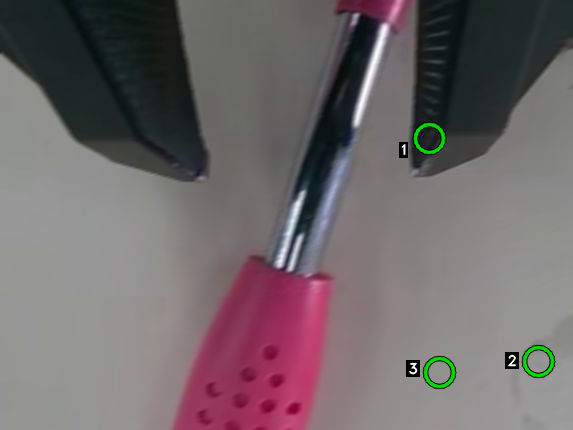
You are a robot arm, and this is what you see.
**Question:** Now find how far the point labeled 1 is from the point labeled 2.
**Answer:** ~6.3cm

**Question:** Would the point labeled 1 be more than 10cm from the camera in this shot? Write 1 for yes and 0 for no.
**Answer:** 0

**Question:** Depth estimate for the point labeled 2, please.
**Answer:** ~12.0cm

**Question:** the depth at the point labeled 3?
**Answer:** ~12.1cm

